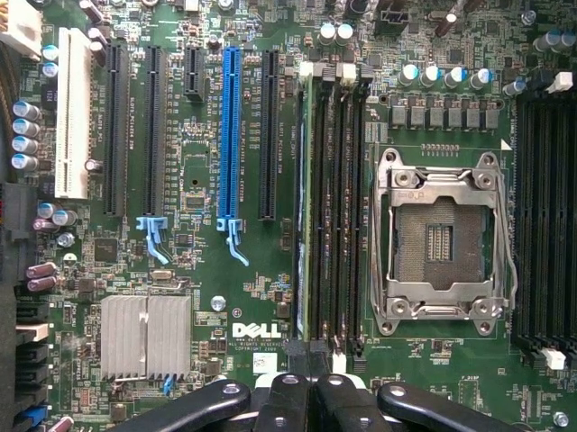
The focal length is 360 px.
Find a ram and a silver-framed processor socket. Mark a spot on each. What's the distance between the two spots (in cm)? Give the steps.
Ram: at (304, 199), depth ≈ 18.9 cm
Silver-framed processor socket: at (442, 241), depth ≈ 19.6 cm
Offset across the image ≈ 8.0 cm
Depth offset = 19.6 − 18.9 = 0.7 cm
Total distance = √(offset across the image² + depth offset²) = √(8.0² + 0.7²) = 8.0 cm
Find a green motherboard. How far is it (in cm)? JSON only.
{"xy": [199, 271], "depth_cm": 19.3}
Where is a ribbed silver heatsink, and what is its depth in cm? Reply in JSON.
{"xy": [141, 336], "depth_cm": 18.4}
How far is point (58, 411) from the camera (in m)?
0.190
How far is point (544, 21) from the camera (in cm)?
20.1
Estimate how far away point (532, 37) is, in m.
0.200
